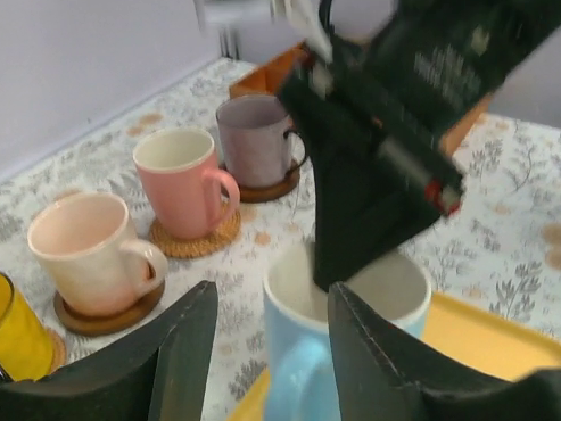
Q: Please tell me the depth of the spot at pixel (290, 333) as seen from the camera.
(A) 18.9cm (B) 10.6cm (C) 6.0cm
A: A
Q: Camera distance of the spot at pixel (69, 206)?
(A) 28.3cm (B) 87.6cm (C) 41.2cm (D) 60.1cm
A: C
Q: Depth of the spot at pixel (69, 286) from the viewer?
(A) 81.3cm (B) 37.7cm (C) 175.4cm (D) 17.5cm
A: B
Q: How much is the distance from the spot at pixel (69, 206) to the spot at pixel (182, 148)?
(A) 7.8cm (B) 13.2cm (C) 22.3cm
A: B
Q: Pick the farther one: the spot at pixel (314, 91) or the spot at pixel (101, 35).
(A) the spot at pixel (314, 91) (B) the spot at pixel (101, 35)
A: B
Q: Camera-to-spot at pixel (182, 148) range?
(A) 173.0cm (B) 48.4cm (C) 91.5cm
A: B
